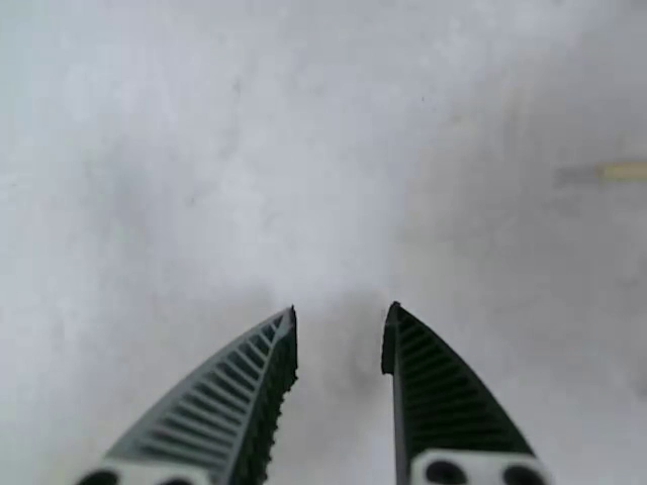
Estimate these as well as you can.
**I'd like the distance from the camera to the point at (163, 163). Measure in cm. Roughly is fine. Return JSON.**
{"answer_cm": 16}

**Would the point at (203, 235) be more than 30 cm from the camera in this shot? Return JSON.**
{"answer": false}

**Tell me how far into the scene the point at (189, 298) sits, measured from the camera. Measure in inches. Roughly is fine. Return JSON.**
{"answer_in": 6}

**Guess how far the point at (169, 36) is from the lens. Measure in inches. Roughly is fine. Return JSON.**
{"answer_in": 6}

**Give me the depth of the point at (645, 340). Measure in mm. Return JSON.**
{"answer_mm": 115}

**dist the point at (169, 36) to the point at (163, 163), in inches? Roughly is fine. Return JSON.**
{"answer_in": 2}

